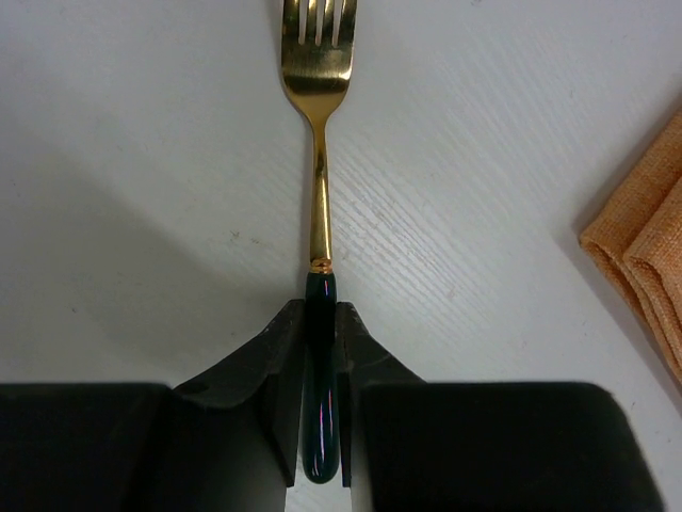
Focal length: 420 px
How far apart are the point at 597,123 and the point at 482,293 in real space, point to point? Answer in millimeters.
I'd say 92 millimeters.
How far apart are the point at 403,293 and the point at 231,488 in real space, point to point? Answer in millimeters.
I'd say 125 millimeters.
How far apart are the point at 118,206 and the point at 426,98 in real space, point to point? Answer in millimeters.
I'd say 113 millimeters.
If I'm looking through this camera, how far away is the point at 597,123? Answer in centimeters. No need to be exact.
Maybe 18 centimeters.
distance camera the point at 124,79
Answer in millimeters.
About 123 millimeters.
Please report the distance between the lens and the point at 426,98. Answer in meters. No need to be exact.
Somewhere near 0.16 meters.
